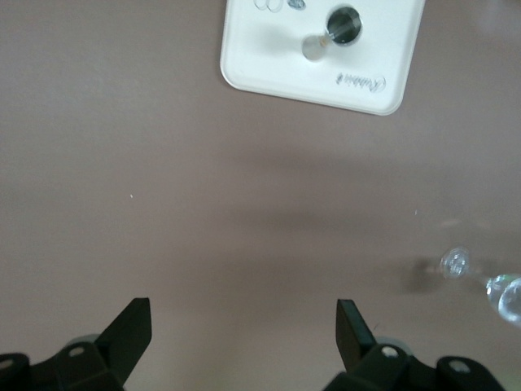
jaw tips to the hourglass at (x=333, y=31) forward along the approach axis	247 millimetres
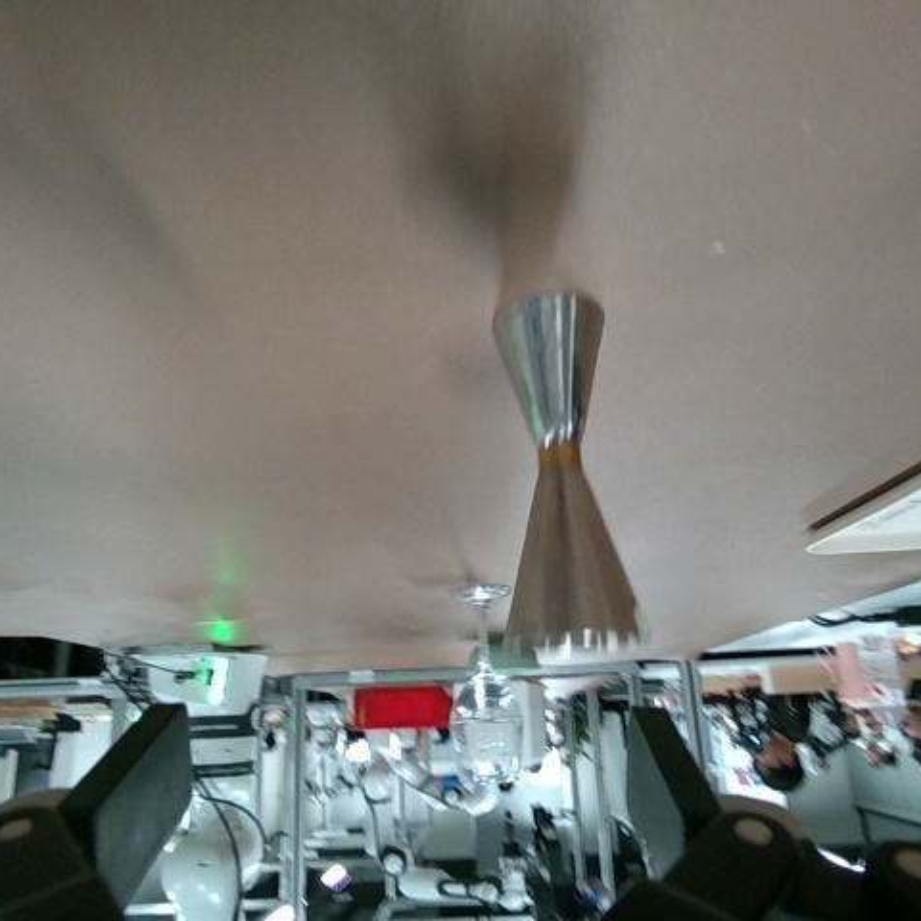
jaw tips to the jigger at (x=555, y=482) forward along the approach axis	85 millimetres
